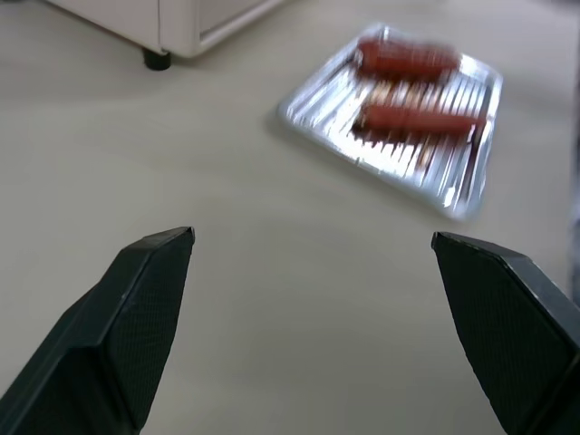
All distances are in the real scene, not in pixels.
| Euclidean pixel x=554, y=304–pixel x=175, y=35 | 251 millimeters |
| pixel x=462, y=277 depth value | 84 millimeters |
| pixel x=89, y=16 depth value | 253 millimeters |
